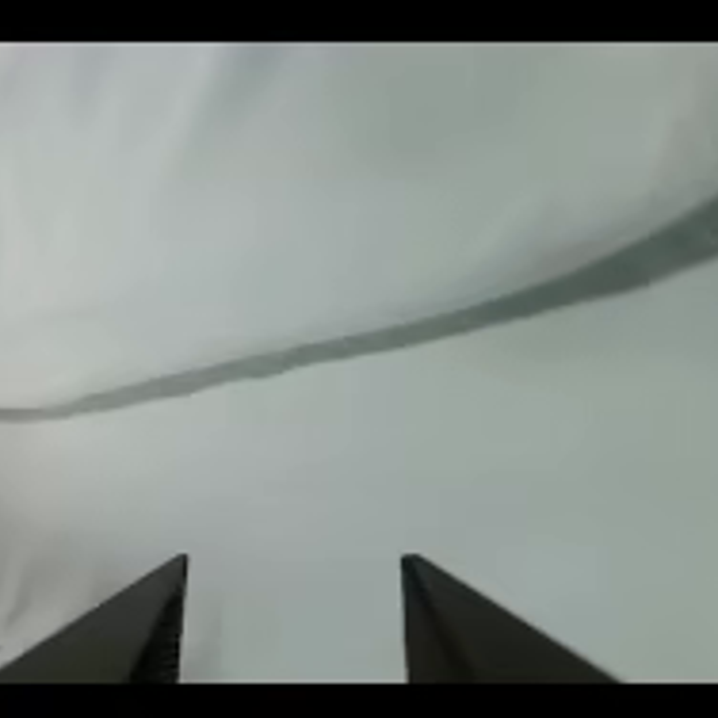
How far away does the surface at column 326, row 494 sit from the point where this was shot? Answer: It's about 31.6 cm away.
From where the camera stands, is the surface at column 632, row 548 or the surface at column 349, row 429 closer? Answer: That would be the surface at column 632, row 548.
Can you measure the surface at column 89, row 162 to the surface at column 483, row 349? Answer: The distance is about 20.7 cm.
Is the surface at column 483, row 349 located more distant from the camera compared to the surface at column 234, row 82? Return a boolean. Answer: false
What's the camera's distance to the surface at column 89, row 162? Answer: Close to 37.6 cm.
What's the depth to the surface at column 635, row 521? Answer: I'd estimate 23.8 cm.
